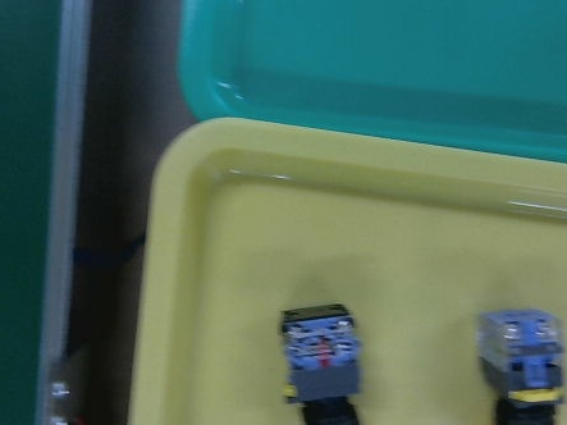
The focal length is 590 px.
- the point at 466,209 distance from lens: 304 millimetres
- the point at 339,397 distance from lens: 285 millimetres
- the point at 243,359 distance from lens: 305 millimetres
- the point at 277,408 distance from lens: 306 millimetres
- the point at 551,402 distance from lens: 277 millimetres
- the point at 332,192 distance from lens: 301 millimetres
